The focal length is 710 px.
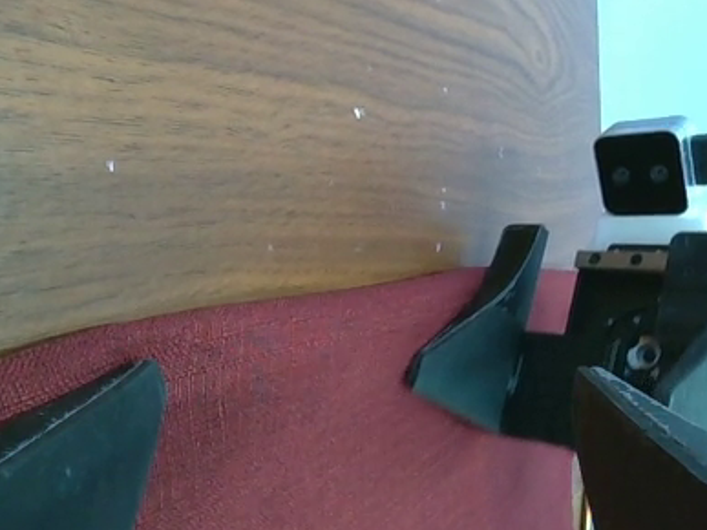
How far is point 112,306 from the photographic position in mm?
150

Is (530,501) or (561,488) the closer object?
(530,501)

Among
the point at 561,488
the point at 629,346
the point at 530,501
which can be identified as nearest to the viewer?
the point at 629,346

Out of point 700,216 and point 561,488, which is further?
point 561,488

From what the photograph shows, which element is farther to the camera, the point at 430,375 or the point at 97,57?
the point at 430,375

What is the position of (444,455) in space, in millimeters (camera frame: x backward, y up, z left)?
(-304, -82, -39)

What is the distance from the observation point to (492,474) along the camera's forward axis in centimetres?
36.0

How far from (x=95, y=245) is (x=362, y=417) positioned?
122mm

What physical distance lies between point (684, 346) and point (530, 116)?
215mm

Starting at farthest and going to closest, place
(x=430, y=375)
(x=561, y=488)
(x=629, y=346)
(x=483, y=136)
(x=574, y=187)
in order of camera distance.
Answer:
(x=574, y=187) > (x=561, y=488) > (x=483, y=136) > (x=629, y=346) > (x=430, y=375)

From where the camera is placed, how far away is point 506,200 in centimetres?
39.9

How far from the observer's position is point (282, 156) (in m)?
0.205

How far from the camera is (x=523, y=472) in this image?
41.1 centimetres

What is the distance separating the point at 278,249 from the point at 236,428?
0.167ft

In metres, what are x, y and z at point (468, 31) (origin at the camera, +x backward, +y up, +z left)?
(-0.345, 0.114, -0.056)

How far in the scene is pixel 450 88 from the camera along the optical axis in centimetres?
32.3

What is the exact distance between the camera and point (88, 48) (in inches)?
5.75

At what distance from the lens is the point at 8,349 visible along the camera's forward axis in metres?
0.130

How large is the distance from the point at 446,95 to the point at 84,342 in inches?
8.64

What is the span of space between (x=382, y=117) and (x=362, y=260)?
5.5 centimetres

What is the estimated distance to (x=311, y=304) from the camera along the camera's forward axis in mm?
214

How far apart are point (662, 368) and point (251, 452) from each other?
17.8cm

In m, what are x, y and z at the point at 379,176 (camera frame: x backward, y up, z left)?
(-0.257, 0.032, -0.009)
